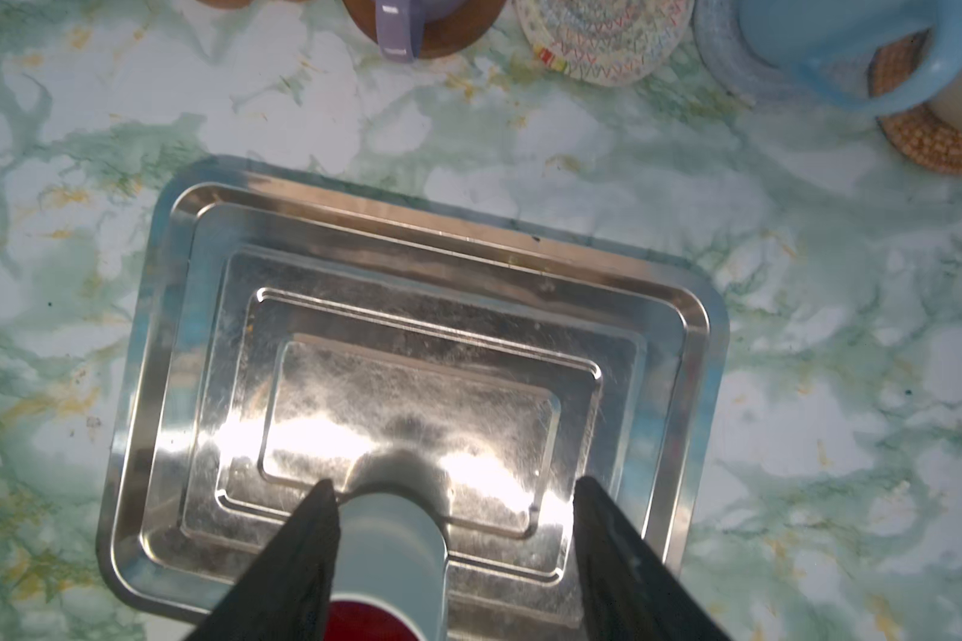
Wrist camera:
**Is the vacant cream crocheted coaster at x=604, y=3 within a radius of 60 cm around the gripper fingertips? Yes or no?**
yes

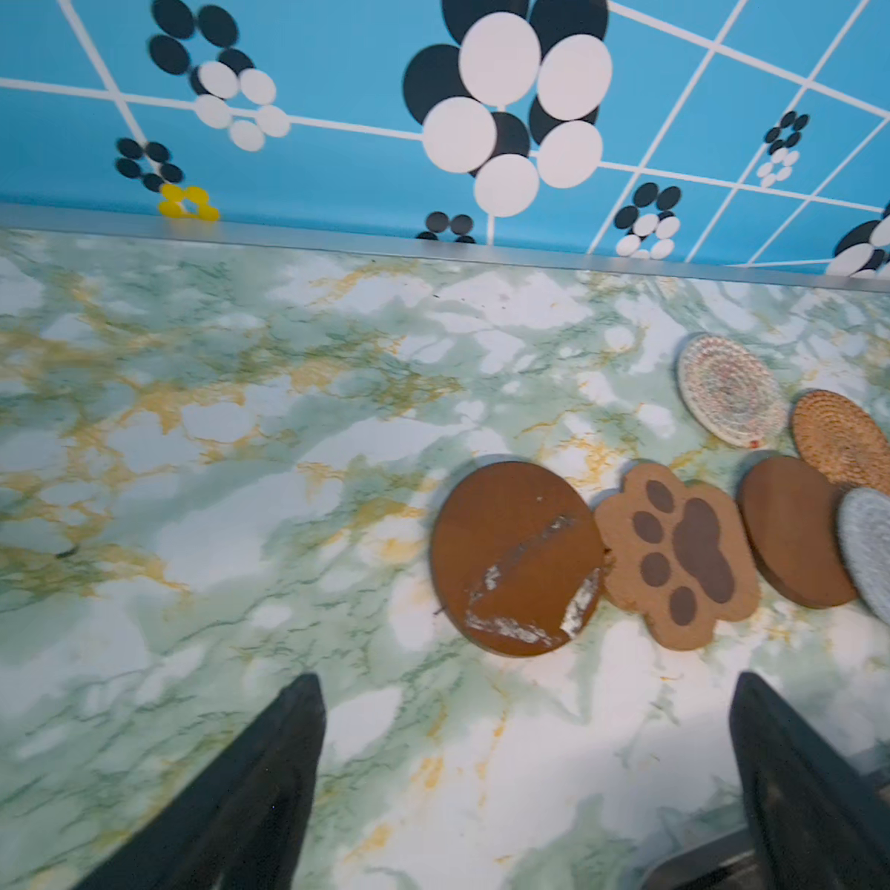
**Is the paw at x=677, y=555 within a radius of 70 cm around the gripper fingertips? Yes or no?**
yes

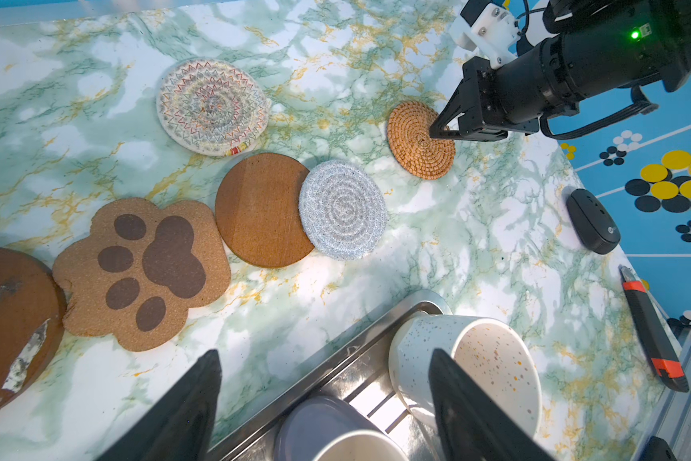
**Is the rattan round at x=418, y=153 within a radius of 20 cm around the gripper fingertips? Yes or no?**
no

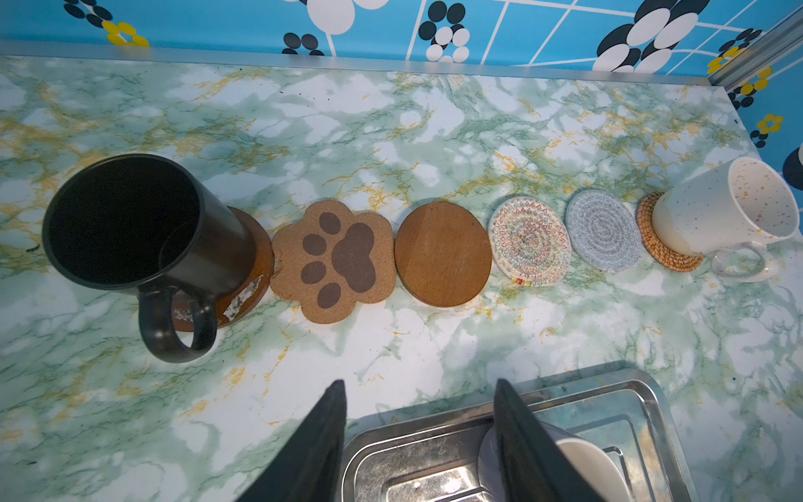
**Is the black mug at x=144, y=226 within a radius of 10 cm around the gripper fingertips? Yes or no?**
no

